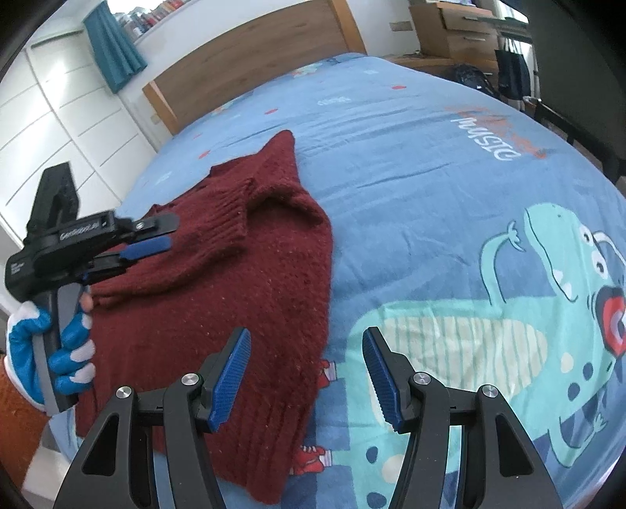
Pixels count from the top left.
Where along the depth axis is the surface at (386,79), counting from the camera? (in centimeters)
About 56.0 cm from the camera.
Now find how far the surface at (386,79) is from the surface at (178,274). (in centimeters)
Somewhere around 76.4 cm.
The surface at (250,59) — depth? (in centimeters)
That's 118.3 cm.
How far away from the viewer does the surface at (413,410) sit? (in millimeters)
About 64 mm.
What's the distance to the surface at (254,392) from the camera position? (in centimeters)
15.0 cm, roughly.
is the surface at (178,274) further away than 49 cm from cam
no
